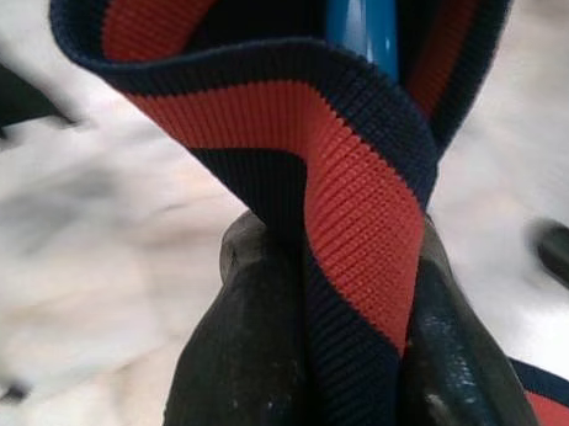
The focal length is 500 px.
Input: So how far is the spot at pixel <531, 186> from the spot at pixel <80, 180>? (in mm)
Output: 732 mm
Input: So how far is the spot at pixel <334, 270> from the spot at pixel <325, 208>? (in mm)
Output: 7 mm
Input: So how far is the spot at pixel <157, 366> from the spot at pixel <355, 161>? (in mm)
Output: 779 mm
Input: Could you estimate how far the spot at pixel <347, 275> is from the camera? (in mm)
Output: 55 mm
Input: Less than 500 mm between the lens and the spot at pixel <80, 180>? (yes/no)
Output: no
Input: Which has the lower depth value, the spot at pixel <334, 270> or the spot at pixel <531, 186>?
Output: the spot at pixel <334, 270>
